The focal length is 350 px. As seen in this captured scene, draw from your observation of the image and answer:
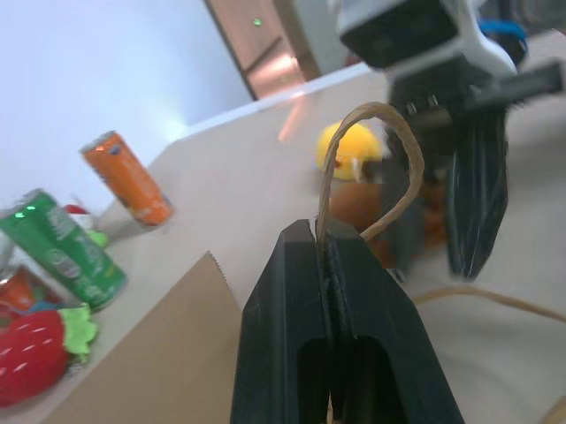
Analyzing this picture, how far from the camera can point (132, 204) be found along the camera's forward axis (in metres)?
0.477

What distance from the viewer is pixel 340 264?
71mm

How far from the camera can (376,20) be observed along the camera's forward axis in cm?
14.7

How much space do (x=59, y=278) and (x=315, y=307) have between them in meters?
0.393

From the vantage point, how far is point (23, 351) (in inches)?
12.10

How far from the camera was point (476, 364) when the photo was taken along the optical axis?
0.179m

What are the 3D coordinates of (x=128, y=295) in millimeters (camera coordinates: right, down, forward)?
(-172, 94, 391)

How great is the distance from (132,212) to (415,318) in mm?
484

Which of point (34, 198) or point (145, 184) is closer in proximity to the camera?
point (34, 198)

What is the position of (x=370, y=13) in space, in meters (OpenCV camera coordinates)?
(0.037, -0.083, 0.144)

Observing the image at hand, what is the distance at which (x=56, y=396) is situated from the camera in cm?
31.0

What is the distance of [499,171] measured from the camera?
147mm

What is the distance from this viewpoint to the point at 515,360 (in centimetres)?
17.2

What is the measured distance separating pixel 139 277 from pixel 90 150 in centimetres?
18.0

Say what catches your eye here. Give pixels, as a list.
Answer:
- brown plush [367, 207]

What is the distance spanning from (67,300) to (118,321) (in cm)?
10.5
